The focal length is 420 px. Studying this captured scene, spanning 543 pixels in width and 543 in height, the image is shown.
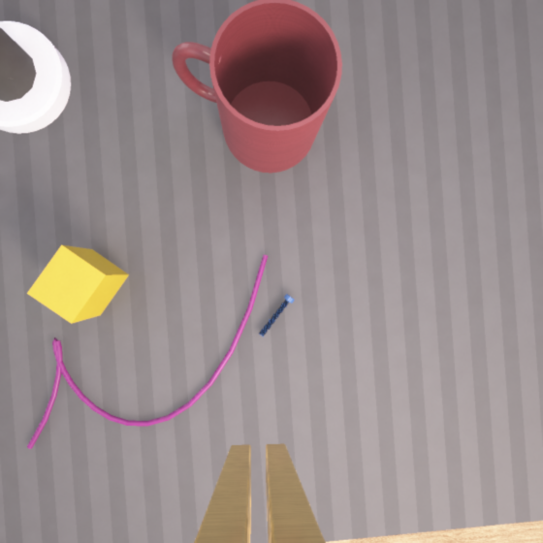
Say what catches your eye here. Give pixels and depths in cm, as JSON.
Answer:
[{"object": "bolt", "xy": [276, 314], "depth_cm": 37.6}, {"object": "mug", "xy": [268, 80], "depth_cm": 37.8}, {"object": "block", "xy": [78, 283], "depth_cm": 31.6}]

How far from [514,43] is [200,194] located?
1.074ft

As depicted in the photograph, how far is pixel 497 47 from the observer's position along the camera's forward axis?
392 millimetres

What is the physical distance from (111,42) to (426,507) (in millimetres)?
515

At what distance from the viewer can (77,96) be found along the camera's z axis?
0.375m

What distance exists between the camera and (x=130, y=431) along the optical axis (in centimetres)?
37.7

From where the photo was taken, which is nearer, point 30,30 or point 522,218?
point 30,30

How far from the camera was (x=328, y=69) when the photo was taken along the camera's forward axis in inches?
11.64

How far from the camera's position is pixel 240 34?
29.0 cm

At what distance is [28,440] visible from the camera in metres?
0.373

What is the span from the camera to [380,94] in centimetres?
38.7

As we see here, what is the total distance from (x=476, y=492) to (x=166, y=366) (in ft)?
1.023

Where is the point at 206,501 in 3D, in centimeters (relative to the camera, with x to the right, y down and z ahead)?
(-6.0, 21.0, 38.0)

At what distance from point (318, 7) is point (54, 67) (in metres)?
0.240

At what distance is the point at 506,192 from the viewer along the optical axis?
1.286 ft

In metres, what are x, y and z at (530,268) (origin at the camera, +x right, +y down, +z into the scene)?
(0.244, -0.003, 0.393)
